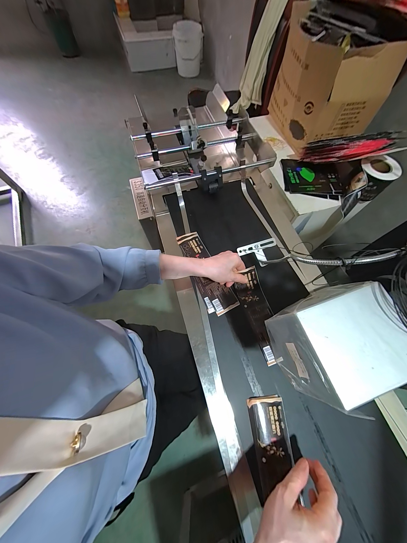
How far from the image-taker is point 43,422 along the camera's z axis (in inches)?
7.49

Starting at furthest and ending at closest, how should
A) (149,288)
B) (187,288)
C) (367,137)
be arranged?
(149,288) > (367,137) > (187,288)

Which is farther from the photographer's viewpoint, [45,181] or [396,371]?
[45,181]

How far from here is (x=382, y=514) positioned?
0.325m

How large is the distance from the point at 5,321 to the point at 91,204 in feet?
4.776

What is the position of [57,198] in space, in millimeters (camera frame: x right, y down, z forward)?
(-1092, -550, 1362)

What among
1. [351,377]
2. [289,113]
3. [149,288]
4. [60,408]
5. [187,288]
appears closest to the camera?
[351,377]

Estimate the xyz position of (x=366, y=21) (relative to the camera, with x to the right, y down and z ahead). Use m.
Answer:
(0.527, -0.806, 0.587)

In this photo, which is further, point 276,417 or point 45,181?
point 45,181

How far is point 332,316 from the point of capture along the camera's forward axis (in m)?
0.194

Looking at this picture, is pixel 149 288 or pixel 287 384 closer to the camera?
pixel 287 384

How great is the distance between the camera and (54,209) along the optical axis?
133.4cm

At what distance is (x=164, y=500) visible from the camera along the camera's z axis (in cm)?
78.8

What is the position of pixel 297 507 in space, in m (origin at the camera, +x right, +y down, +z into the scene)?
(0.132, 0.332, 0.255)

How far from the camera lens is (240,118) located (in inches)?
25.22

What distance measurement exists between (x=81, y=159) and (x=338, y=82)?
5.402 ft

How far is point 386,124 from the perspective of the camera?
2.544 ft

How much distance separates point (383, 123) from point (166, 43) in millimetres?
2075

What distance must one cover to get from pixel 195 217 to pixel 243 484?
26.47 inches

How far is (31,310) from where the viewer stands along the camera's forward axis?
0.222m

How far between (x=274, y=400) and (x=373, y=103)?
3.578 feet

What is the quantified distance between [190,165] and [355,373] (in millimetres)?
679

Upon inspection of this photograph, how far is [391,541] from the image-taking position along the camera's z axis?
307mm
